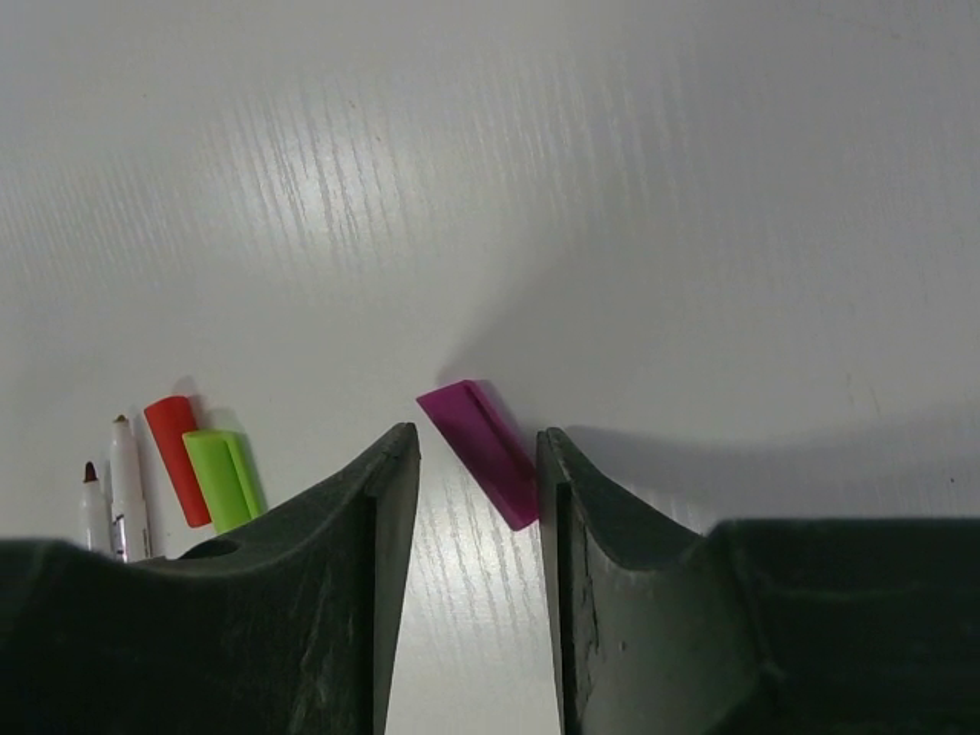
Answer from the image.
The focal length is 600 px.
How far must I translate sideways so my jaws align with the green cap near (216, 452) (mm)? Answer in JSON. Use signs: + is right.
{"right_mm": -84}

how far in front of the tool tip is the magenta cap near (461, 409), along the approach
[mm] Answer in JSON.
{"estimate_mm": 5}

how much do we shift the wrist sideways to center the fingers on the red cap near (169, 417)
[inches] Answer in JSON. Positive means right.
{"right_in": -3.9}

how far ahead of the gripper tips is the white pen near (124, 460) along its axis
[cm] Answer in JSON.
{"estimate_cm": 1.9}

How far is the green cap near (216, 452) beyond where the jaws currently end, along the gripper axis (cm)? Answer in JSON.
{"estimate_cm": 1.3}

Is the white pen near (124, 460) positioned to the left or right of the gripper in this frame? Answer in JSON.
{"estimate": "left"}

